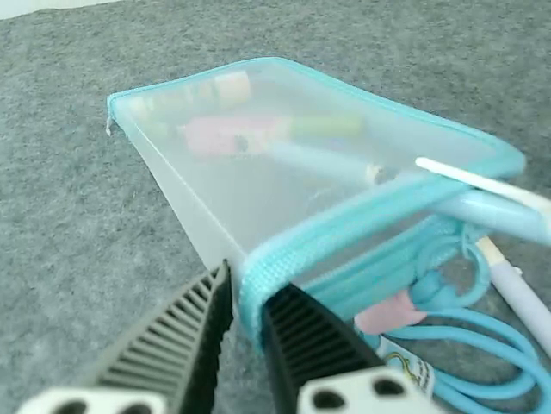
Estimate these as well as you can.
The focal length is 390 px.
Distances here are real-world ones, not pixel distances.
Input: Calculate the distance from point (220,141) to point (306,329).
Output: ~13.8 centimeters.
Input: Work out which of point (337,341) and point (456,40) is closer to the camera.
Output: Point (337,341).
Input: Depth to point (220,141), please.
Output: ~20.8 centimeters.
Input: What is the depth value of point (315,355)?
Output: ~8.3 centimeters.
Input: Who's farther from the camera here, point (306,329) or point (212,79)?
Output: Point (212,79).
